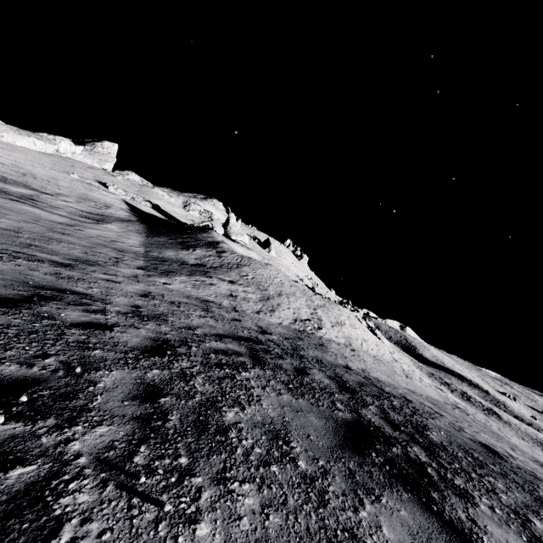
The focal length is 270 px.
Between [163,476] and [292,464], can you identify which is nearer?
[163,476]

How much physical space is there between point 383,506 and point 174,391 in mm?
2253

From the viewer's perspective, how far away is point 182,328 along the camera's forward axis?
5984mm

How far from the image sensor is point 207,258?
59.7 ft

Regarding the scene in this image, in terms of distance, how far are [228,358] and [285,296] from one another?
1251 cm

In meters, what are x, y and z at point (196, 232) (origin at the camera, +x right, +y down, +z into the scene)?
(-6.95, -3.57, 25.12)

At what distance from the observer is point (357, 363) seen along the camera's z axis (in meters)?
11.4

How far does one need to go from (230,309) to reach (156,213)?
28.4 m

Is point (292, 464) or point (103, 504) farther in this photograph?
point (292, 464)

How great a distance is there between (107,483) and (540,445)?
7240cm

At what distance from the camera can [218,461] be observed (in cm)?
213

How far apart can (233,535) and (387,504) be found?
5.19 ft

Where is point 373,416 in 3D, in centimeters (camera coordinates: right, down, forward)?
(181, 256, 480)

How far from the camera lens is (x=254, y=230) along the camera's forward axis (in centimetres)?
6731

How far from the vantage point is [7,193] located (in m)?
15.5

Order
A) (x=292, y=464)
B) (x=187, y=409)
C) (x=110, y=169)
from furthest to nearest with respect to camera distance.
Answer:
(x=110, y=169) > (x=187, y=409) > (x=292, y=464)

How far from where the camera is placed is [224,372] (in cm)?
420

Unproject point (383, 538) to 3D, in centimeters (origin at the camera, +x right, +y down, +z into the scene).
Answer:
(82, 193, 197)

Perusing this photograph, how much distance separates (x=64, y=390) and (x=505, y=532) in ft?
14.2

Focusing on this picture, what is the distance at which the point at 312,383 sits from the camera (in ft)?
17.9

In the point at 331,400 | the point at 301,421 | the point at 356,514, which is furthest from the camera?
the point at 331,400

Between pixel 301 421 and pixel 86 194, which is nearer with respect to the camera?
pixel 301 421

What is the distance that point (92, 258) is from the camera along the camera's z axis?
9.66 metres
